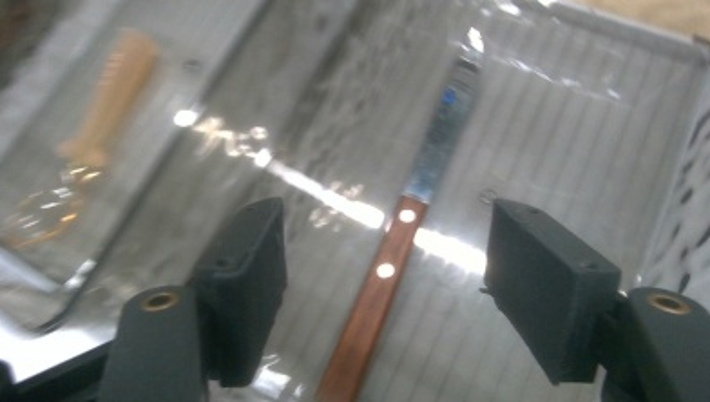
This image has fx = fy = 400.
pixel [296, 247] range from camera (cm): 19
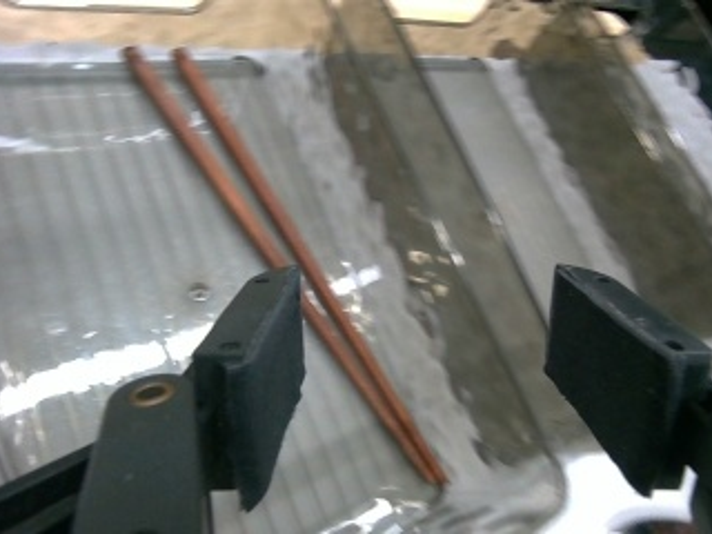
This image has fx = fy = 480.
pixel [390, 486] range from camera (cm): 21
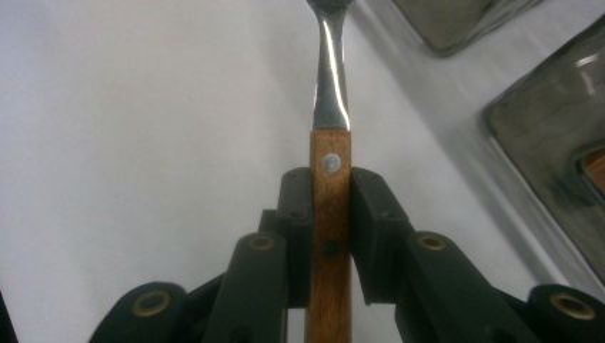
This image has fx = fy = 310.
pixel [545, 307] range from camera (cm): 5
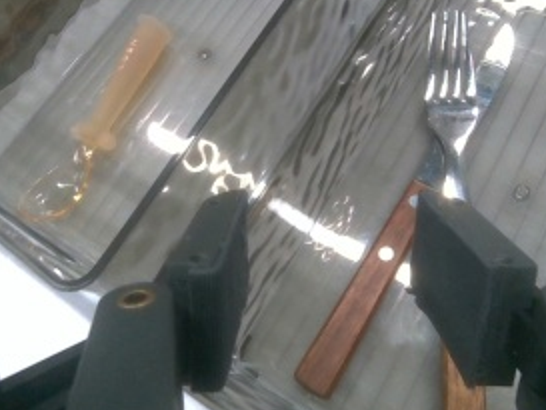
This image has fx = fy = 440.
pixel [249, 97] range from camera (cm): 16
